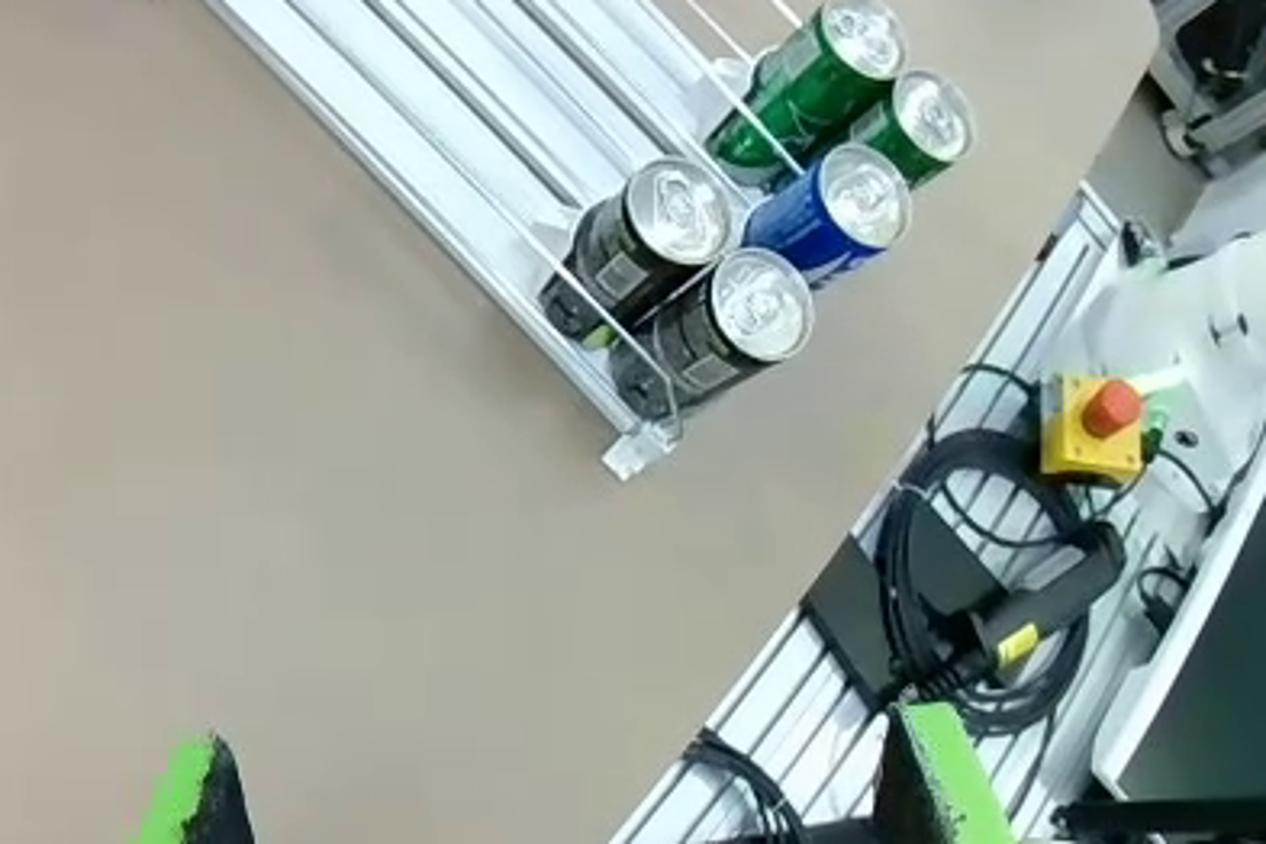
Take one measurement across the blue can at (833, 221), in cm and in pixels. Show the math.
Real size ≈ 4.9 cm
Edge pixels: (800, 174), (861, 261)
Apparent size = √((861 − 800)² + (261 − 174)²) = 106 px
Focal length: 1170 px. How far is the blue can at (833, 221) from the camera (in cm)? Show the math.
Distance from the camera = focal length × real size / apparent size = 1170 × 4.9 / 106 = 54.1 cm
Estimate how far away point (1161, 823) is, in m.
0.617
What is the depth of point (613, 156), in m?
0.632
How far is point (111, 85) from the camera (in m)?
0.563
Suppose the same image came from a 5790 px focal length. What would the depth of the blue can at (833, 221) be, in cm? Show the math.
Distance from the camera = focal length × real size / apparent size = 5790 × 4.9 / 106 = 267.7 cm
